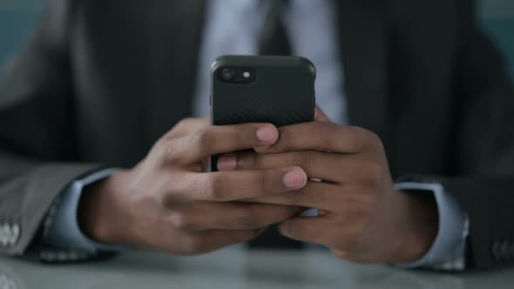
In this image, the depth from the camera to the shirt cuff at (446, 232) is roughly 0.64 m.
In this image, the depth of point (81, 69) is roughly 0.85 m.
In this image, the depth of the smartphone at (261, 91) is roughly 0.55 m.
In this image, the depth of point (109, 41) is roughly 0.84 m.
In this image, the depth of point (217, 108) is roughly 0.55 m.
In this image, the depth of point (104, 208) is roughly 0.65 m.
